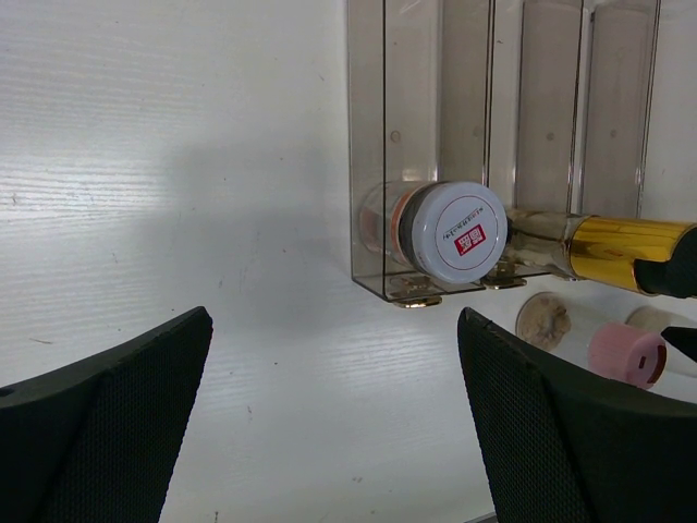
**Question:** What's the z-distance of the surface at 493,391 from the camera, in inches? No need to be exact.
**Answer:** 4 in.

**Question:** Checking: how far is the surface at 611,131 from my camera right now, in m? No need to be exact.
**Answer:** 0.41 m.

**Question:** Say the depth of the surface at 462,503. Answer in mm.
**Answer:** 420 mm.

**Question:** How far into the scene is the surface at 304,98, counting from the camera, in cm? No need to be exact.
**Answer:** 30 cm.

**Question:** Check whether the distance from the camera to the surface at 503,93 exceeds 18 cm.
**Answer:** Yes.

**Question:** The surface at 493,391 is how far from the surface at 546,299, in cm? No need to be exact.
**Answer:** 34 cm.

